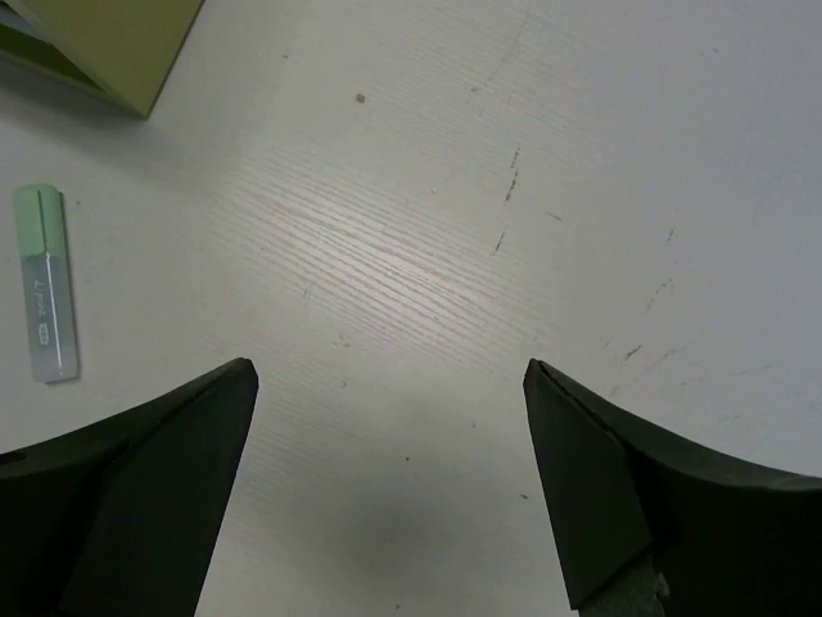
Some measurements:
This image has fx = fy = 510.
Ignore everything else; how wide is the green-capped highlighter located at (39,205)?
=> Approximately 25 millimetres.
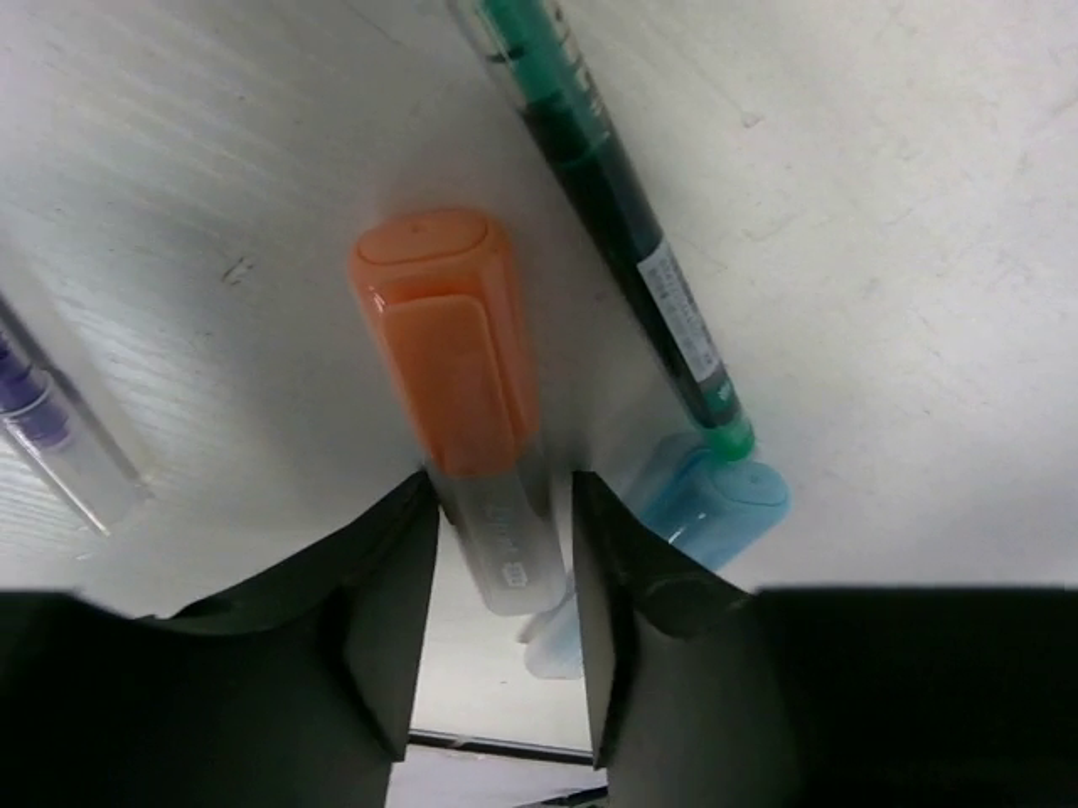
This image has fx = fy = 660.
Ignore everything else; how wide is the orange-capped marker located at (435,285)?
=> Approximately 22 millimetres.
